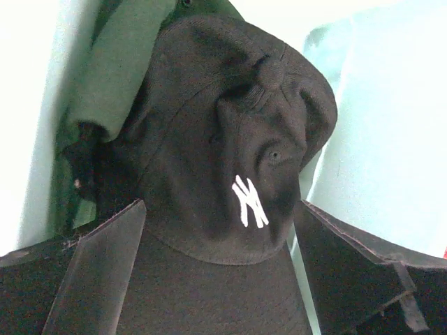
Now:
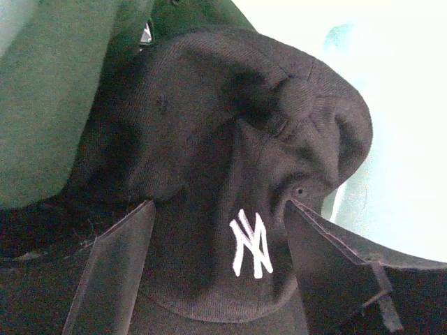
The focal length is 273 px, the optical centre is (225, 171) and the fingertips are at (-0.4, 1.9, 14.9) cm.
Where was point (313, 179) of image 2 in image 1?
[285, 143]
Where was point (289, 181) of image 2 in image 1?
[266, 146]
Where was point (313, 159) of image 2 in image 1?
[283, 125]
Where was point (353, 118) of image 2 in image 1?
[316, 94]
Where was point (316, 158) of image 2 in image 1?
[286, 124]
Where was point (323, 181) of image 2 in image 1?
[292, 144]
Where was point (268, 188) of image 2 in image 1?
[252, 154]
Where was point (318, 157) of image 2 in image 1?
[288, 123]
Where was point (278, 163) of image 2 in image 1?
[257, 131]
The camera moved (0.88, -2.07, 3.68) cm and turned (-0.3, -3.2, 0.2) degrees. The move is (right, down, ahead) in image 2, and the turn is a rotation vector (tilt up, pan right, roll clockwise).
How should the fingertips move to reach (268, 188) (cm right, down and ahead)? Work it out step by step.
Match in image 1: (252, 154)
Lens distortion: small
Corrected for the turn = (252, 154) rotated by (0.3, 3.2, -0.2) degrees = (267, 152)
Disparity in y = 152 − 188 = -36 px
Pixels from centre = 152 − 171 = -19 px
Depth = (focal length × move down − pixels from centre × move ahead) ÷ disparity = (273 × (-2.07) − (-19) × 3.68) ÷ (-36) = (-565.11 − (-69.92)) ÷ (-36) = -495.19 ÷ (-36) = 13.8 cm
Right of the camera = (x − centre x) × depth ÷ focal length = (268 − 225) × 13.8 ÷ 273 = 2.2 cm
Down from the camera = (y − centre y) × depth ÷ focal length = (188 − 171) × 13.8 ÷ 273 = 0.9 cm
From the fingertips = (right, down, depth) − fingertips = (2.2, 0.9, 13.8) − (-0.4, 1.9, 14.9) = (2.6, -1.0, -1.1) cm
Between the fingers? maybe
